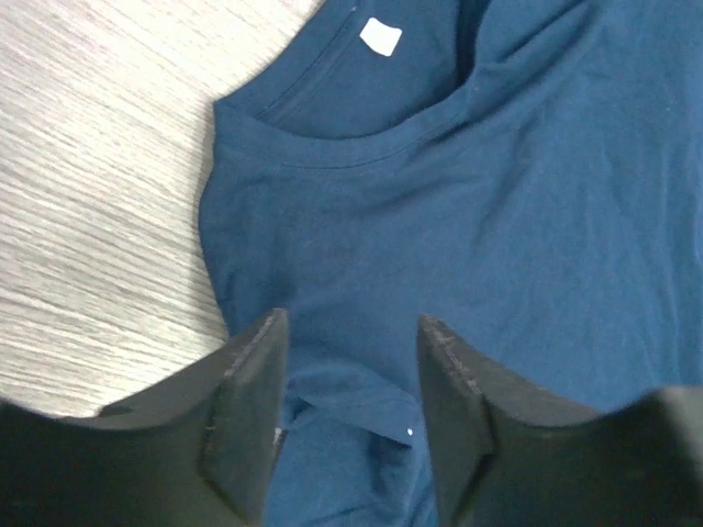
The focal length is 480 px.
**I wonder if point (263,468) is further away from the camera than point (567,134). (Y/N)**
N

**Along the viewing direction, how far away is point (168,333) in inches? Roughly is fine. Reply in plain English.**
Looking through the camera, point (168,333) is about 8in away.

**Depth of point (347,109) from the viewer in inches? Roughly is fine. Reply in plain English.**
Seen from the camera, point (347,109) lies at a depth of 10in.

